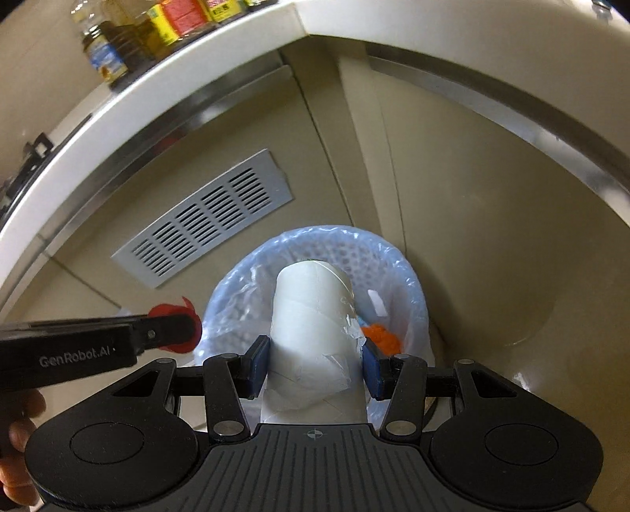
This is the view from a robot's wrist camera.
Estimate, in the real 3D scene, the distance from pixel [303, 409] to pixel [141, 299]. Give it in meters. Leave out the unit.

0.353

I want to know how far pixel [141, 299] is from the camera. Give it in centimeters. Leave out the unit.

36.2

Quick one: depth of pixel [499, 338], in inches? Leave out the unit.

8.9

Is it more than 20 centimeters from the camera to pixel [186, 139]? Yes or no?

Yes.

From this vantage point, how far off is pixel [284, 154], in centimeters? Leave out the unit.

30.7

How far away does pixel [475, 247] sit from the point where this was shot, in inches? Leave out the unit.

8.1

